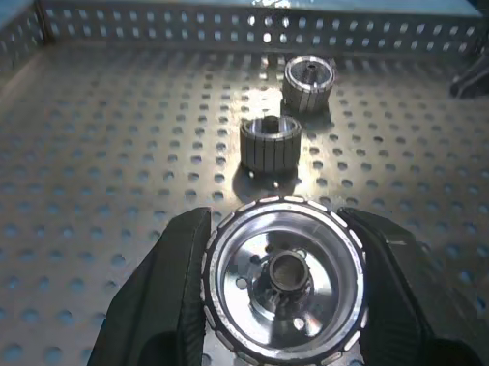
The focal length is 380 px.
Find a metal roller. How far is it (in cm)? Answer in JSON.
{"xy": [308, 73], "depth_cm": 27.2}
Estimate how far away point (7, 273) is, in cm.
17.7
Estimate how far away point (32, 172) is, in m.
0.227
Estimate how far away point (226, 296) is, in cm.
8.4
